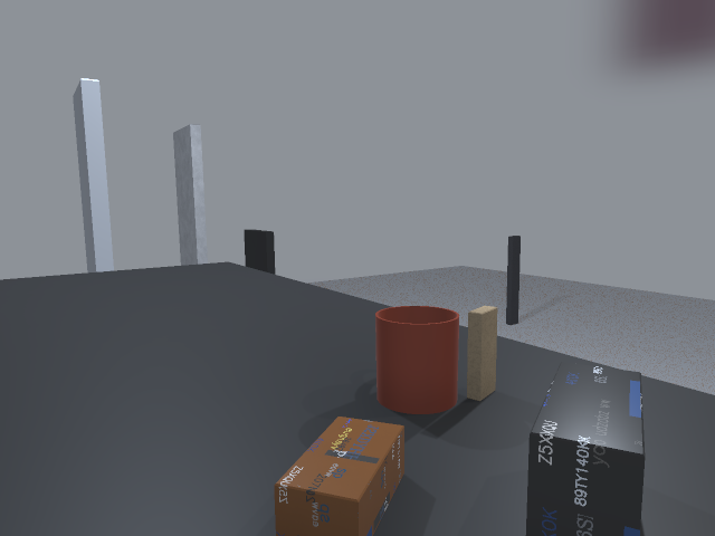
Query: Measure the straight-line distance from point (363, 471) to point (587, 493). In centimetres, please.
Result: 10.7 cm
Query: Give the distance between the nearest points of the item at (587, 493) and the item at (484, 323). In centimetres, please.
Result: 10.8 cm
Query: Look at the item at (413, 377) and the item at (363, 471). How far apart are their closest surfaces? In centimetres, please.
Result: 9.0 cm
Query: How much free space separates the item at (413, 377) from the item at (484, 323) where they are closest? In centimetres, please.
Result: 0.8 cm
